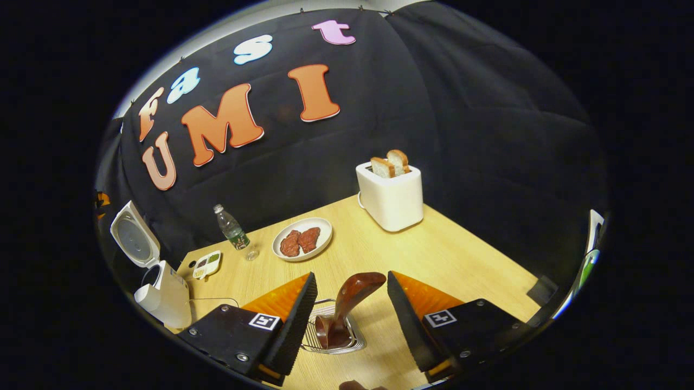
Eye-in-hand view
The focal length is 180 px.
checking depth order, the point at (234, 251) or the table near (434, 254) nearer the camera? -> The table near (434, 254).
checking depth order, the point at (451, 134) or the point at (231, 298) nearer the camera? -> The point at (231, 298).
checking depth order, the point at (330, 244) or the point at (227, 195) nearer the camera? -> The point at (330, 244).
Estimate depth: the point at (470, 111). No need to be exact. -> 488 mm.
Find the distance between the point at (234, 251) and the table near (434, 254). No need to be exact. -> 695 mm.
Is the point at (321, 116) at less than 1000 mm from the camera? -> Yes.
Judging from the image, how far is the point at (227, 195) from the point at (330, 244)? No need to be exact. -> 506 mm.
